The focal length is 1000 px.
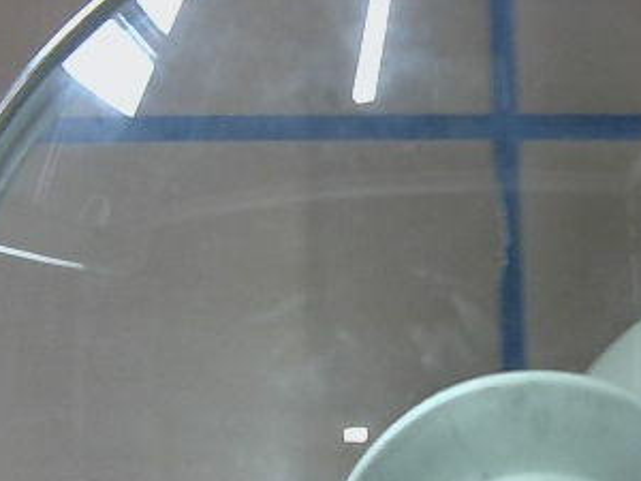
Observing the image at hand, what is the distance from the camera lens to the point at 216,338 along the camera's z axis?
0.41m

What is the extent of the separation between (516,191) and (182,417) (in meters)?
0.16

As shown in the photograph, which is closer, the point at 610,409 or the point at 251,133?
the point at 610,409

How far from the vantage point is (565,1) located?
392mm

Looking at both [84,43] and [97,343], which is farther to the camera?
[97,343]

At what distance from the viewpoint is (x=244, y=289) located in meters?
0.41

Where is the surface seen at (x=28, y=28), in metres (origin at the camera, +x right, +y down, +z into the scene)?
(-0.111, -0.081, 0.418)

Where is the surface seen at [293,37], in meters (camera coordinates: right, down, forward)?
(-0.009, -0.078, 0.403)

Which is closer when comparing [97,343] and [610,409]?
[610,409]

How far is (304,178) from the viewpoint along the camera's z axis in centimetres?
41.1

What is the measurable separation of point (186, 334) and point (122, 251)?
0.04m

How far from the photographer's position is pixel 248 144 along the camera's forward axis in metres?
0.41

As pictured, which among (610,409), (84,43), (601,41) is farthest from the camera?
(601,41)

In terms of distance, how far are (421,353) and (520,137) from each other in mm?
95

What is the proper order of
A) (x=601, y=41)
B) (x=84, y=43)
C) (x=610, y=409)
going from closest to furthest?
(x=610, y=409)
(x=84, y=43)
(x=601, y=41)

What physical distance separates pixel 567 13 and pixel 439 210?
92mm

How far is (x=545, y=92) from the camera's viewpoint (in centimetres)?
39.6

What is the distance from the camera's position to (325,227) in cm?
40.9

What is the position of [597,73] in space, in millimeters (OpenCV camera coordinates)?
(109, -67, 393)

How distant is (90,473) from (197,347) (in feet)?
0.22

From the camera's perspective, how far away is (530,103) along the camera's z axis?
15.64 inches

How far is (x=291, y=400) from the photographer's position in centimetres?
40.9
